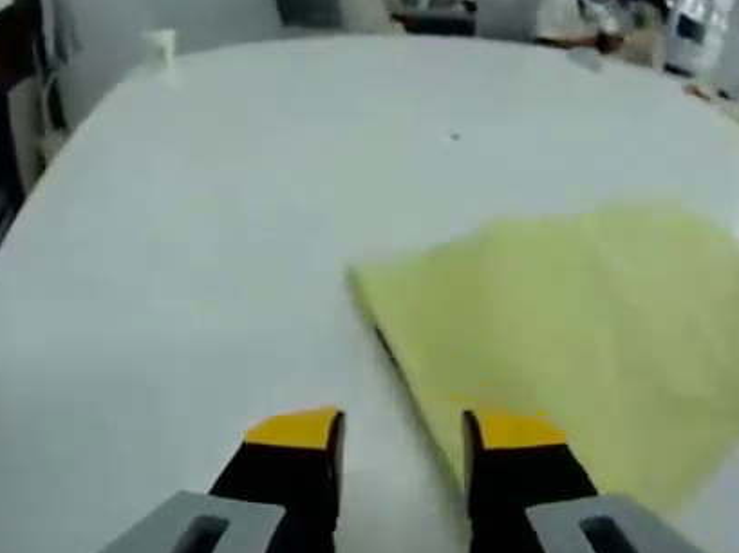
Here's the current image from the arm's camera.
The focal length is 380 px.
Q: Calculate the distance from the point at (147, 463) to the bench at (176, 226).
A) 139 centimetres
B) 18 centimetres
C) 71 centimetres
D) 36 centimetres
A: B
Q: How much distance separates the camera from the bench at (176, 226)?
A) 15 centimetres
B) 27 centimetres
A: B
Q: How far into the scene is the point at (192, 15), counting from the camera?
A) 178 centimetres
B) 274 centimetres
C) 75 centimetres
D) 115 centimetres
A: A
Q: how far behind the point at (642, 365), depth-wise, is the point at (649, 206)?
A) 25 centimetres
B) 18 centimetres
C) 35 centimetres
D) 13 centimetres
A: D
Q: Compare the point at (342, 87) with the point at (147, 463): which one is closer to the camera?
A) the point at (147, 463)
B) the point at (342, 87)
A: A
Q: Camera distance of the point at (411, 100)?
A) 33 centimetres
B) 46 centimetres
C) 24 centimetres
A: B
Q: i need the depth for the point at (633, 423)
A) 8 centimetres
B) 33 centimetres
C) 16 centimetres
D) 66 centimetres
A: C
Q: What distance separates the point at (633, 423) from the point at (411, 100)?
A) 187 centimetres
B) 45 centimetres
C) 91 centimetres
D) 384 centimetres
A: B
